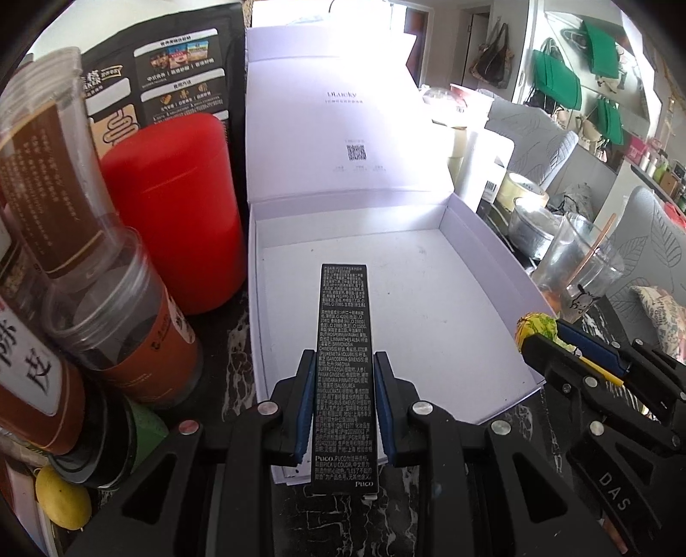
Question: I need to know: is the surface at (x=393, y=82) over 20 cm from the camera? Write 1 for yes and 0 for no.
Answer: 1

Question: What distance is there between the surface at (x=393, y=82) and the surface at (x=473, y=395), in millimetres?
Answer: 369 mm

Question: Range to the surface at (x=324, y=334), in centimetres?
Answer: 11.7 cm

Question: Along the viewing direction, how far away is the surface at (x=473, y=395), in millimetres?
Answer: 176 mm

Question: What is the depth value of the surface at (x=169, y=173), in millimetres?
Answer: 118 mm

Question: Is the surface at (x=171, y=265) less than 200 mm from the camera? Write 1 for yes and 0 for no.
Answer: 1

